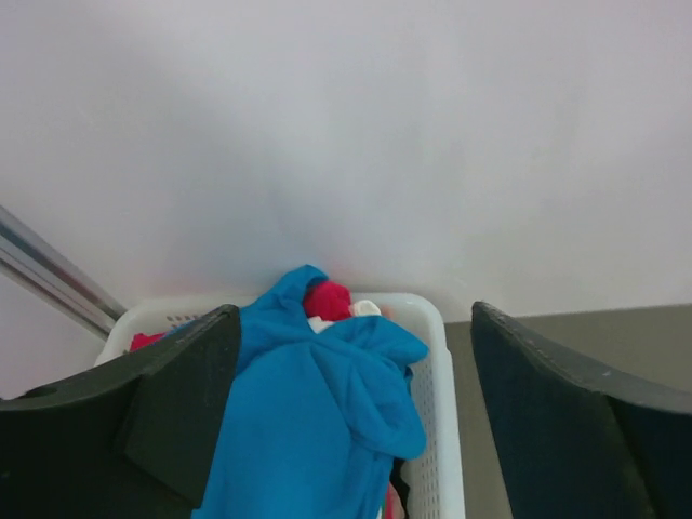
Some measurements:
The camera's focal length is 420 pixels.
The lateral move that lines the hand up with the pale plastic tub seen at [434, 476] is 7 cm to the right.
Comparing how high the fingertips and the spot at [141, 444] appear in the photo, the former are higher.
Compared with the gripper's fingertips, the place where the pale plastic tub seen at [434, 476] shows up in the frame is lower.
